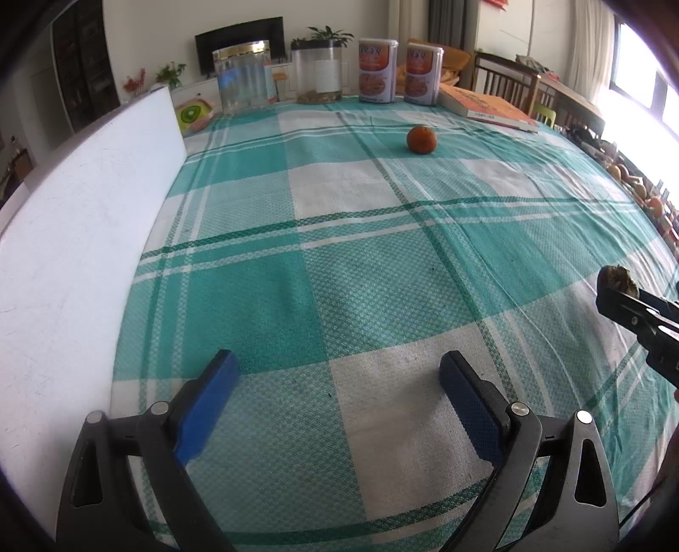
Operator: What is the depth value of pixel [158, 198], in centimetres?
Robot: 19 centimetres or so.
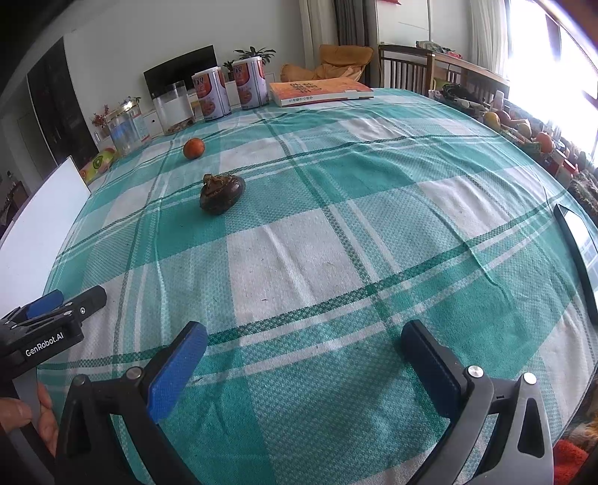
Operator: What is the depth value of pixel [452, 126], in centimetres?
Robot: 29 centimetres or so.
